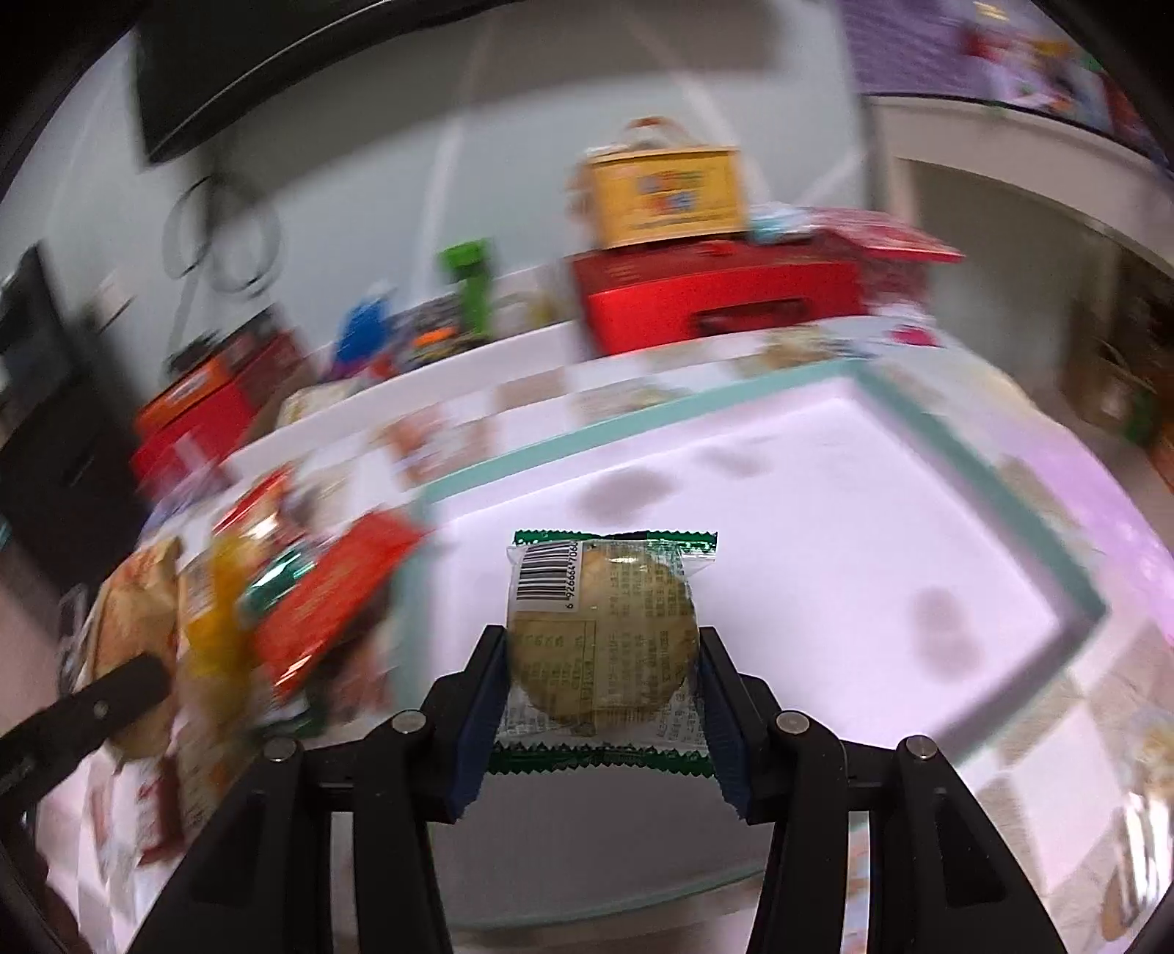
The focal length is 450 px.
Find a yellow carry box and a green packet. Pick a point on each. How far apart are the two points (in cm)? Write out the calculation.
Yellow carry box: pixel (646, 190), depth ≈ 46.5 cm
Green packet: pixel (601, 624), depth ≈ 11.2 cm
Offset in the image plane ≈ 45.2 cm
Depth offset = 46.5 - 11.2 = 35.3 cm
Straight-line distance = √(offset in the image plane² + depth offset²) = √(45.2² + 35.3²) = 57.4 cm
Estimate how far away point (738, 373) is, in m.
0.32
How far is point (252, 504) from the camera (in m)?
0.25
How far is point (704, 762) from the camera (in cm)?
10.1
